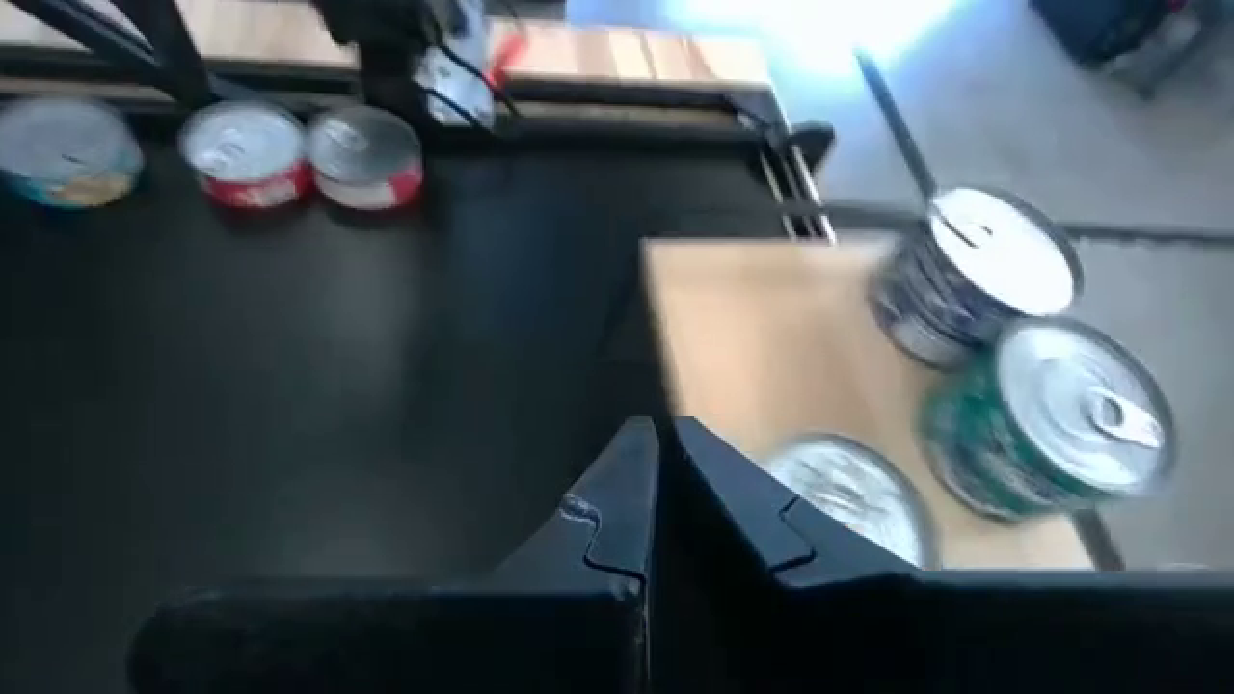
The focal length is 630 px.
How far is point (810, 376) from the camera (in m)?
0.34
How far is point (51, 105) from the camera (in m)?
0.47
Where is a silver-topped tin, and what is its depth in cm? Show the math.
Pixel: (845, 494)
Opposite edges: (791, 445), (926, 531)
Size in the image = sqrt((926 - 791)^2 + (531 - 445)^2) = 160 px
Physical size: about 7.5 cm
Distance from the camera = focal length * physical size / size in the image = 630 * 7.5 / 160 = 29.5 cm
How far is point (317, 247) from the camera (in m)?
0.49
